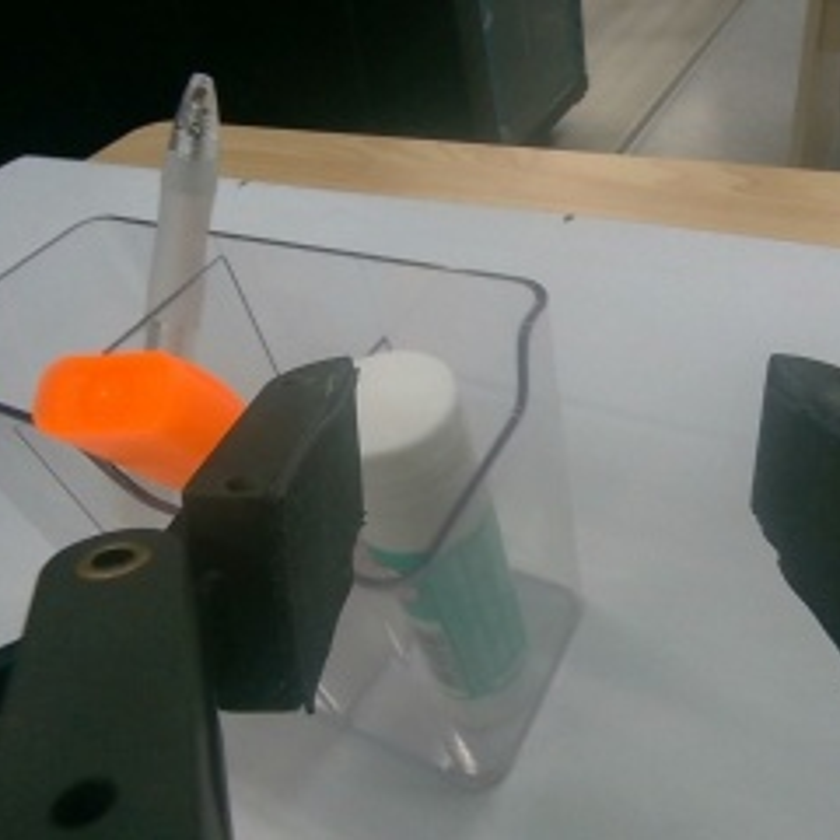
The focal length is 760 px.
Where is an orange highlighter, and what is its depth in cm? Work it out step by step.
Location: (134, 407)
Opposite edges: (112, 460), (161, 351)
Apparent size = sqrt((161 - 112)**2 + (460 - 351)**2) = 120 px
Real size ~ 1.9 cm
Depth = focal length * real size / apparent size = 760 * 1.9 / 120 = 12.0 cm
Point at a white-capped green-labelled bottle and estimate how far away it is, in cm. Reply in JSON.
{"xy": [460, 593], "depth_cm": 13.1}
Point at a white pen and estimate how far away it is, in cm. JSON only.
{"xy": [190, 169], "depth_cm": 16.1}
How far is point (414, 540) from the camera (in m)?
0.13
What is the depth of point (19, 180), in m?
0.49
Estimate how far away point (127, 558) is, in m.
0.07
